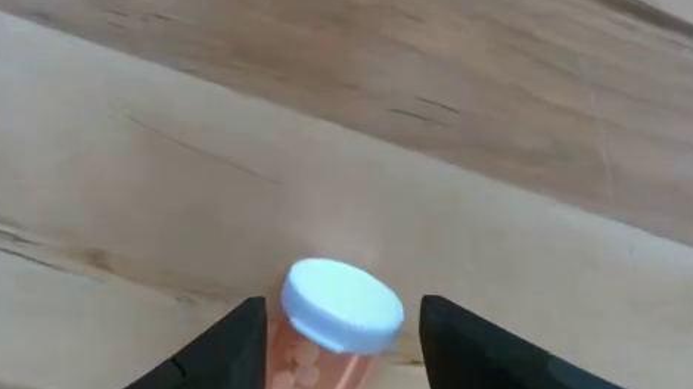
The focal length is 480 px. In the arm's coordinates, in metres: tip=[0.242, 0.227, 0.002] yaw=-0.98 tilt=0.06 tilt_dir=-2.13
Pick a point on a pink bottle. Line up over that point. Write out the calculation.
Pink bottle: at (319, 366)
Going straight down, the gripper lands at: (352, 313)
Offset right in the image ≈ -0.006 m
Offset up in the image ≈ -0.016 m
Image right, in the arm's axes = (cos(yaw), sin(yaw)) = (cos(-0.98), sin(-0.98)) = (0.557, -0.830)
Image up, in the arm's axes = (-sin(yaw), cos(yaw)) = (0.830, 0.557)
Move = offset right · image right + offset up · image up = -0.006 · (0.557, -0.830) + (-0.016) · (0.830, 0.557) = (-0.017, -0.004) m
New position = tip + move = (0.242, 0.227) + (-0.017, -0.004) = (0.225, 0.223) m
Length of the move = √((-0.017)² + (-0.004)²) = 0.017 m
Already lined up (within 0.02 m)? 0.017 < 0.02, so yes
